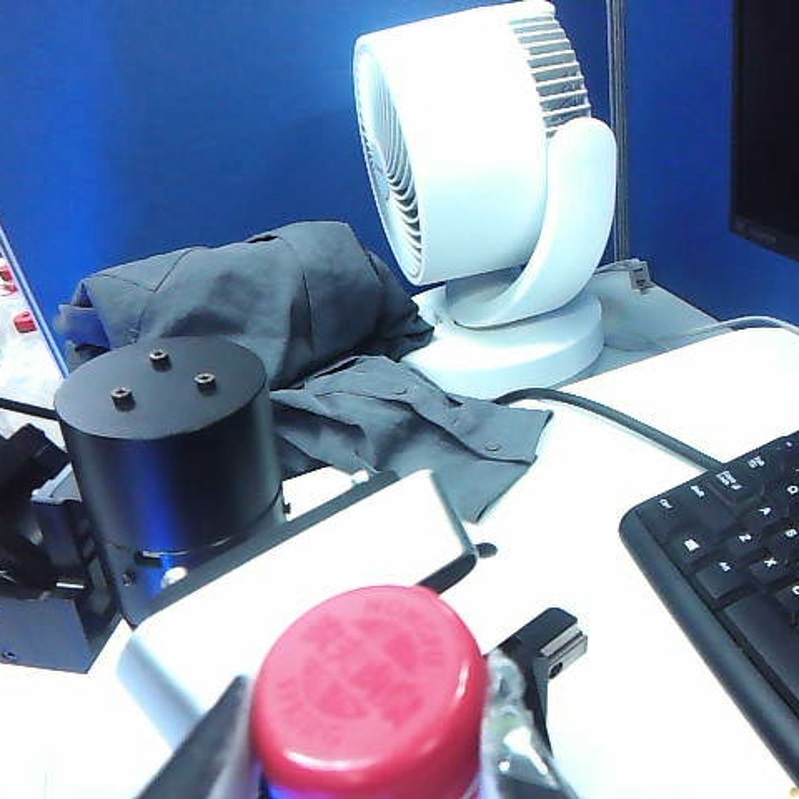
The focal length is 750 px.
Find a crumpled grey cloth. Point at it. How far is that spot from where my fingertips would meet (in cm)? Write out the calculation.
Where the fingertips would meet: at (368, 692), depth ≈ 9.6 cm
Crumpled grey cloth: at (282, 318), depth ≈ 51.7 cm
Ahead = object depth − fingertip depth = 51.7 − 9.6 = 42.1 cm
Right of the fingertips ≈ -9.8 cm
Down from the fingertips ≈ -9.1 cm
Distance = √(ahead² + right² + down²) = √(42.1² + (-9.8)² + (-9.1)²) = 44.2 cm
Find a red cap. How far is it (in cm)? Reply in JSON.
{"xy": [372, 683], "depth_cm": 9.0}
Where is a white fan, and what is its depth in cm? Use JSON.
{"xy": [480, 185], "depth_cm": 50.7}
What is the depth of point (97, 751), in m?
0.337
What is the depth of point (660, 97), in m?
0.653
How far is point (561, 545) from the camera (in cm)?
40.5
